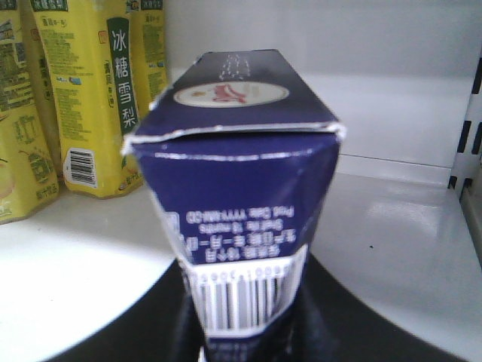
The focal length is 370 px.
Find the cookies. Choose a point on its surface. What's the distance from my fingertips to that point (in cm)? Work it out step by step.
Where the fingertips would meet: at (242, 262), depth ~ 12.0 cm
Cookies: at (233, 166), depth ~ 6.8 cm
Ahead = object depth - fingertip depth = 6.8 - 12.0 = -5.2 cm
Right of the fingertips ~ -0.2 cm
Down from the fingertips ~ -3.1 cm
Distance = sqrt(ahead**2 + right**2 + down**2) = sqrt((-5.2)**2 + (-0.2)**2 + (-3.1)**2) = 6.1 cm
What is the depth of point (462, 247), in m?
0.242
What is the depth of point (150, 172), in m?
0.070
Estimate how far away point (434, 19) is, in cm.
28.2
